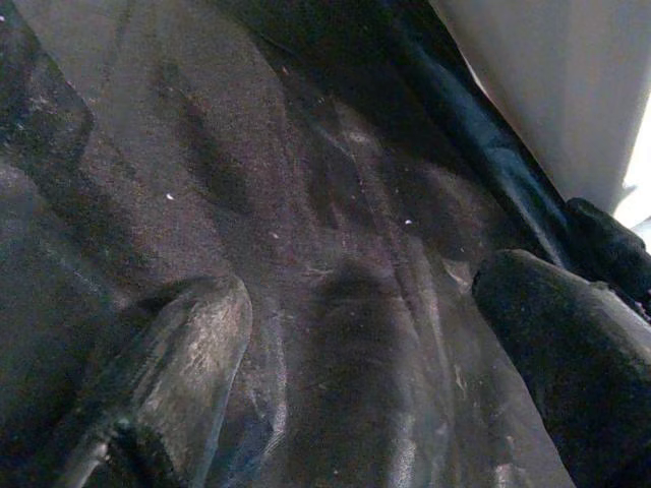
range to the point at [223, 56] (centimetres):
14.8
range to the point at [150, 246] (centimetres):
11.2
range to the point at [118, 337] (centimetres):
9.2
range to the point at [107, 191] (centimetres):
10.6
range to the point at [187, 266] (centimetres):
11.0
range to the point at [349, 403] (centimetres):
10.8
